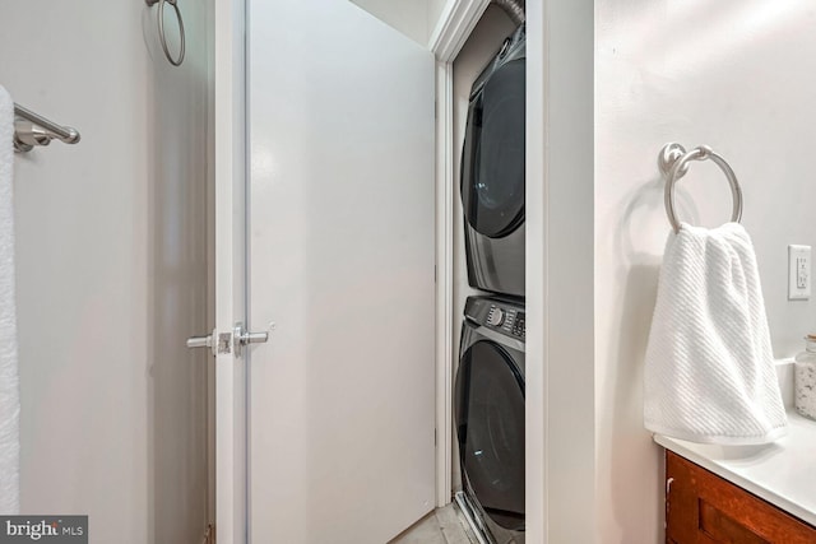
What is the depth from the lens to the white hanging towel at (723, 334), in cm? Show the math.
Edges: (723, 224), (723, 445)
True span across the view ≈ 39.2 cm
Span in the image = 445 − 224 = 221 px
Focal length ≈ 340 px
Distance = focal length × true span / span in the image = 340 × 39.2 / 221 = 60.3 cm
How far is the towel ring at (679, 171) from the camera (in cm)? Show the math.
Edges: (674, 153), (674, 231)
True span across the view ≈ 15.2 cm
Span in the image = 231 − 153 = 78 px
Distance = focal length × true span / span in the image = 340 × 15.2 / 78 = 66.3 cm
